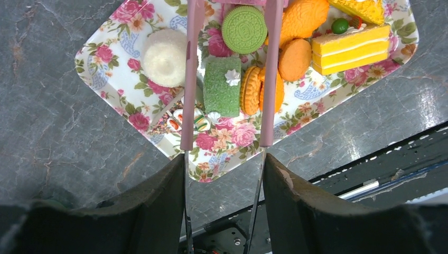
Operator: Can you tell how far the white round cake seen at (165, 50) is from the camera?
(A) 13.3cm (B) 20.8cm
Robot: (B)
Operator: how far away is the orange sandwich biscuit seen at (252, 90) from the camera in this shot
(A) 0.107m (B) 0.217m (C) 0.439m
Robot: (B)
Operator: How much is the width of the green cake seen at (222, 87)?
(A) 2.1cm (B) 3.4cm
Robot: (B)
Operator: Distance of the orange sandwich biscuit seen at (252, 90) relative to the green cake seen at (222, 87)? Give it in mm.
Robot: 30mm.
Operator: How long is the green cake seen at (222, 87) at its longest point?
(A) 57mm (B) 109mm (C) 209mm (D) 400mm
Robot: (A)
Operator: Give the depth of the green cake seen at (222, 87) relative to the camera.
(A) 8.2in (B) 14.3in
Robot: (A)
